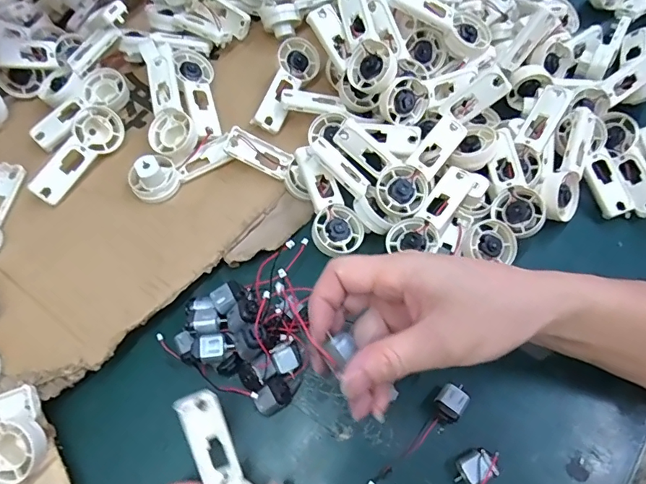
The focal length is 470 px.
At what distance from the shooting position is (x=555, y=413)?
1.092 feet

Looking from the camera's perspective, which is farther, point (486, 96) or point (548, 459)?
point (486, 96)

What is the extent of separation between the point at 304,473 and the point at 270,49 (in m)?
0.39

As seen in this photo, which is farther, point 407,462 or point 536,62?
point 536,62

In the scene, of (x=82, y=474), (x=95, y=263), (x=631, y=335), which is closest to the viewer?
(x=631, y=335)

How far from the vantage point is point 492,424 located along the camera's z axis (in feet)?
1.08

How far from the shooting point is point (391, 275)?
0.840 feet

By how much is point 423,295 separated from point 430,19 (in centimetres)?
25.8

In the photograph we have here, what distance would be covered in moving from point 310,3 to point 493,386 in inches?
14.64

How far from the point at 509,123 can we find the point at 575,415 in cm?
24.2

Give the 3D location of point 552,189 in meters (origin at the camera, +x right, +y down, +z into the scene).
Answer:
(0.183, -0.042, 0.372)

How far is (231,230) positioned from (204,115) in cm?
11.2

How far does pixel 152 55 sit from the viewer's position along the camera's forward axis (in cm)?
41.7

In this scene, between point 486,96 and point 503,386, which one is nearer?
point 503,386

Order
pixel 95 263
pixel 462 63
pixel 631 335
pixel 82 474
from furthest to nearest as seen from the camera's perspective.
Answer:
pixel 462 63, pixel 95 263, pixel 82 474, pixel 631 335

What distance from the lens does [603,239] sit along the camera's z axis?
0.39 m

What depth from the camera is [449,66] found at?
423mm

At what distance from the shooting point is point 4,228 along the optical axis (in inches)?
14.67

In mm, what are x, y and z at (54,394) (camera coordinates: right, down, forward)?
(-186, 106, 323)

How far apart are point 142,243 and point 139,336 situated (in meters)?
0.07

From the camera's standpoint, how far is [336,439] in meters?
0.33

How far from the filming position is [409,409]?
13.03 inches

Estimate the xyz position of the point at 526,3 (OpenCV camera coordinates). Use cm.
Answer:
(19.3, -22.6, 44.2)
